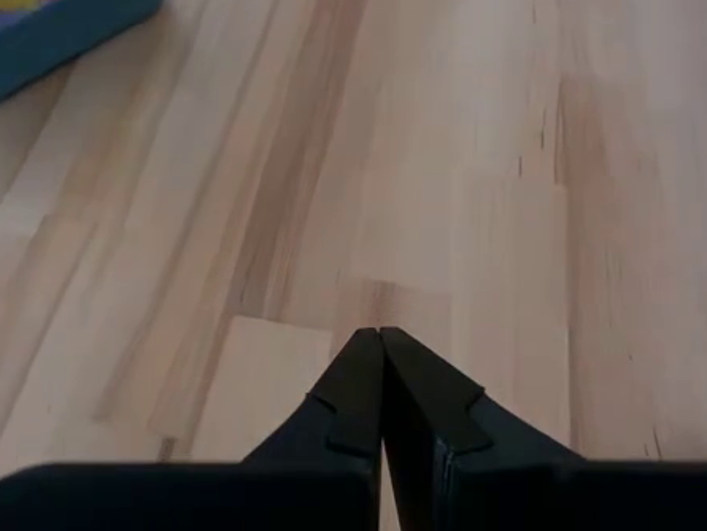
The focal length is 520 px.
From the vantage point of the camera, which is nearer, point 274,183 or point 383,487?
point 383,487

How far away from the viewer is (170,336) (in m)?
0.200

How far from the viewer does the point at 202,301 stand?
0.682ft

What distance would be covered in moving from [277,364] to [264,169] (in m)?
0.094

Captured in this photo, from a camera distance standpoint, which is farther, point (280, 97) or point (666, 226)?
point (280, 97)

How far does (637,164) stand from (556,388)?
0.124 m

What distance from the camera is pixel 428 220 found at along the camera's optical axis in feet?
0.760

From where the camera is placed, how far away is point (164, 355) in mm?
197

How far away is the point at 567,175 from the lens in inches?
9.75

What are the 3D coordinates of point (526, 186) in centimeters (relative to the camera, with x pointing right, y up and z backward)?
(8.0, 3.7, -24.3)

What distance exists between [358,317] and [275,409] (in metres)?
0.049

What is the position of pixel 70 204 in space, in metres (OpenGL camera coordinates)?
(-0.129, 0.028, -0.225)

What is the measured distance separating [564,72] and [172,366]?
0.246 metres

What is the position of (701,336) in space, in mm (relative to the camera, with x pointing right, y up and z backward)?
(140, -28, -214)

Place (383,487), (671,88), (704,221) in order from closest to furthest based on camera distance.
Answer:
(383,487), (704,221), (671,88)

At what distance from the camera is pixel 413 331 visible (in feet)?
0.681

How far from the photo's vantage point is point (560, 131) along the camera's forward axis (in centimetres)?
26.0

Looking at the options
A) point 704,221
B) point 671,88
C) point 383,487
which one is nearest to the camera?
point 383,487

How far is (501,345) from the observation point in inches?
8.15

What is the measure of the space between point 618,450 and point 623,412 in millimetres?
14

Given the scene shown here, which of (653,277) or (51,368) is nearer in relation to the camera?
(51,368)

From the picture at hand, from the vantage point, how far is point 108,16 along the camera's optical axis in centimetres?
26.0

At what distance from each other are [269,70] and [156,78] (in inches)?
2.33
